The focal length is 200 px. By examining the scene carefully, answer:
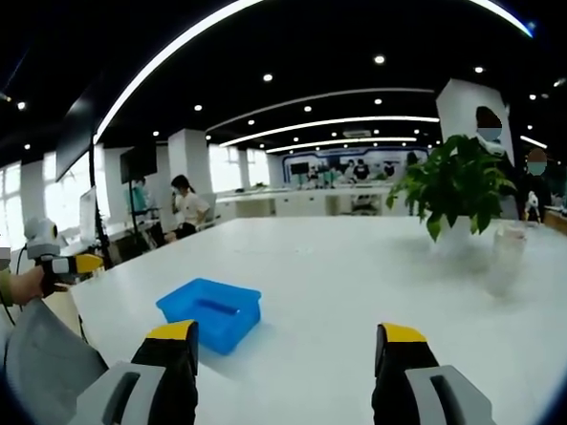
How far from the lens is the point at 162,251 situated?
781 mm

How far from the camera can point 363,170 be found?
4878 millimetres

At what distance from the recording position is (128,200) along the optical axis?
1637 millimetres

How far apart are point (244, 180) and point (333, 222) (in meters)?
4.75

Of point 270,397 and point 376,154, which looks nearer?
point 270,397

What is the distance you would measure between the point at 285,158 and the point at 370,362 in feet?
18.67

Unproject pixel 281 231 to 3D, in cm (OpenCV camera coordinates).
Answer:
(-0.9, 9.0, 94.1)

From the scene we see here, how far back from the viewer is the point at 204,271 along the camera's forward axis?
54.8 centimetres

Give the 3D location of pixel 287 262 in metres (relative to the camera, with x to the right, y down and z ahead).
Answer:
(0.011, 0.145, 0.575)

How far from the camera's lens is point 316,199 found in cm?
282.0

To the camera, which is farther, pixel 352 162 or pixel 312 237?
pixel 352 162

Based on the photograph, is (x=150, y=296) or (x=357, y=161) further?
(x=357, y=161)

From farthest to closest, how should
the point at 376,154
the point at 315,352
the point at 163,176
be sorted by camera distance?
1. the point at 376,154
2. the point at 163,176
3. the point at 315,352

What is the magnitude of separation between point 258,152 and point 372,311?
5.53 meters

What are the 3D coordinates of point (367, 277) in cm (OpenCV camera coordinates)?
(19.6, 14.9, 42.4)

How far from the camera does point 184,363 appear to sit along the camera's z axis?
8.1 cm

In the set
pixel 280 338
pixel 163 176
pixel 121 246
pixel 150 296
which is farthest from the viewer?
pixel 163 176

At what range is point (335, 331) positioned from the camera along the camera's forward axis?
0.880 ft

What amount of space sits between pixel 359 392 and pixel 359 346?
82mm

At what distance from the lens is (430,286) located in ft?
1.08

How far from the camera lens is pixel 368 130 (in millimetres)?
4671

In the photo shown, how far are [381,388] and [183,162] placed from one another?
445.4 cm

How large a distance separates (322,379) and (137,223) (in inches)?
93.77
